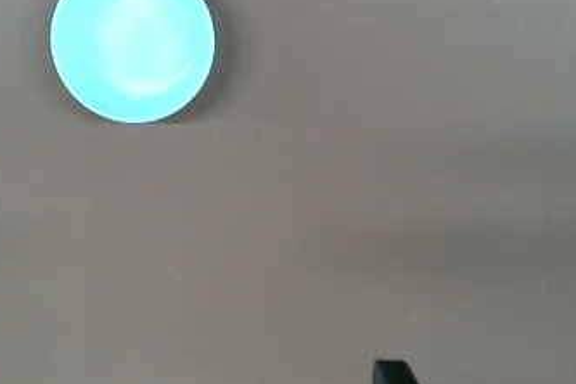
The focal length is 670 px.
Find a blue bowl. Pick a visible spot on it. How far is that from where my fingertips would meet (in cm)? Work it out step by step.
Where the fingertips would meet: pixel (183, 374), depth ≈ 16.4 cm
Blue bowl: pixel (134, 38), depth ≈ 52.5 cm
Forward = object depth - fingertip depth = 52.5 - 16.4 = 36.1 cm
Right of the fingertips ≈ -6.2 cm
Down from the fingertips ≈ -13.2 cm
Straight-line distance = sqrt(forward^2 + right^2 + down^2) = sqrt(36.1^2 + (-6.2)^2 + (-13.2)^2) = 38.9 cm
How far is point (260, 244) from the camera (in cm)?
55.9
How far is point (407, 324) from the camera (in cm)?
56.9
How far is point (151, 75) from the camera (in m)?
0.530
